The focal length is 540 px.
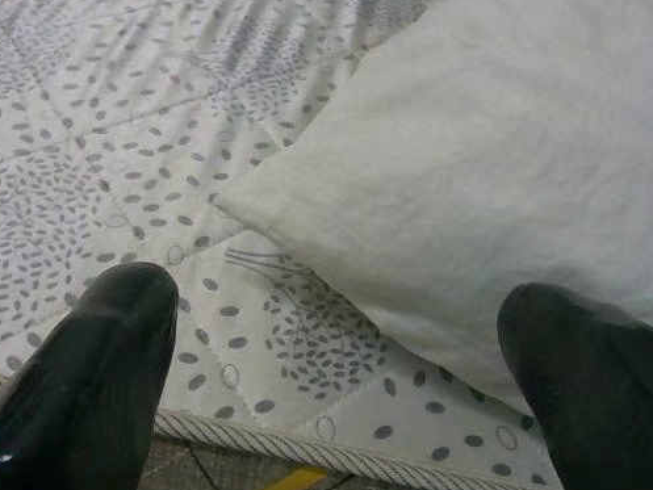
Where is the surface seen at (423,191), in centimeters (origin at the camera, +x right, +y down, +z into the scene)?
(3.7, -2.1, 20.9)

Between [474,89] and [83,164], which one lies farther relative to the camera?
[83,164]

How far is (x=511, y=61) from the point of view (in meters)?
0.211

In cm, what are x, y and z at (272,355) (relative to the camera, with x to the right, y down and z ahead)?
(-2.6, 5.4, 25.7)

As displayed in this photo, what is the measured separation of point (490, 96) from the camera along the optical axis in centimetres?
20.8

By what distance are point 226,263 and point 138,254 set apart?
0.046 m

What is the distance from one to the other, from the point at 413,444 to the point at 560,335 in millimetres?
178

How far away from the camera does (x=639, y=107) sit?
0.192 meters

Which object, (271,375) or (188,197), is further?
(188,197)

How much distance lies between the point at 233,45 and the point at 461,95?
22.6 centimetres

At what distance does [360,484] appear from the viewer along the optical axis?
0.240 meters

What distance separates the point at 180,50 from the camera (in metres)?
0.373

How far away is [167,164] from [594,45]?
0.224m

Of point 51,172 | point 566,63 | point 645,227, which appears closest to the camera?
point 645,227

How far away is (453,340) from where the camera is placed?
225 millimetres

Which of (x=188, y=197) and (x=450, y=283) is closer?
(x=450, y=283)

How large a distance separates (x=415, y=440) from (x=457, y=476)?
0.079 feet

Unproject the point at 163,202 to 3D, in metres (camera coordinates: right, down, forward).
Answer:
(-0.091, -0.023, 0.298)

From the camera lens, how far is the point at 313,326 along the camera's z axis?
0.269 metres

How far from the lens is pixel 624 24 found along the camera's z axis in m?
0.207

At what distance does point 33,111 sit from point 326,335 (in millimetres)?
226

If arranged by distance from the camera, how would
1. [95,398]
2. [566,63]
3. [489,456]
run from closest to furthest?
1. [95,398]
2. [566,63]
3. [489,456]

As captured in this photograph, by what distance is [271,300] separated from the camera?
0.273 m
